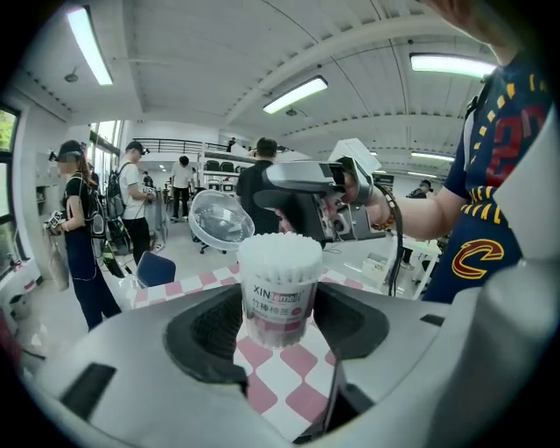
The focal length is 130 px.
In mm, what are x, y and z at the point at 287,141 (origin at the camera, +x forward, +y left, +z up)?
(4048, -305, 2719)

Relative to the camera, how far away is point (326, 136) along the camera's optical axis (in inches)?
136.76

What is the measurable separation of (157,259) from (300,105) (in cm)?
323.4

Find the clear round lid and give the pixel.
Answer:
[221, 219]

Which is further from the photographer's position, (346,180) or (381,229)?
(381,229)

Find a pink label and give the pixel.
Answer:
(280,302)

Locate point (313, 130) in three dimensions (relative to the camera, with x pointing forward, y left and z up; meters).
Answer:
(3.216, -0.991, 2.559)

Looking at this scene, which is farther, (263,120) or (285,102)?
(263,120)

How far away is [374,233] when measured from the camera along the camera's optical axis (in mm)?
159

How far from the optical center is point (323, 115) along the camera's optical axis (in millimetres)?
2405

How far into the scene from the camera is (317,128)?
10.228ft

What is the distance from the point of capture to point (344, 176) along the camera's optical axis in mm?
161

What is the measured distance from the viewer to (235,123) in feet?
9.774

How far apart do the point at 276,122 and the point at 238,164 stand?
1530 mm

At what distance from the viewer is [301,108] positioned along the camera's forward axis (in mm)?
2275

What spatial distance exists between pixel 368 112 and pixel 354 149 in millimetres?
3223

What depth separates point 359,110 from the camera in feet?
6.382

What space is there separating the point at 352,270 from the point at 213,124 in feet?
14.805

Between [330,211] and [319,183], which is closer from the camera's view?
[319,183]
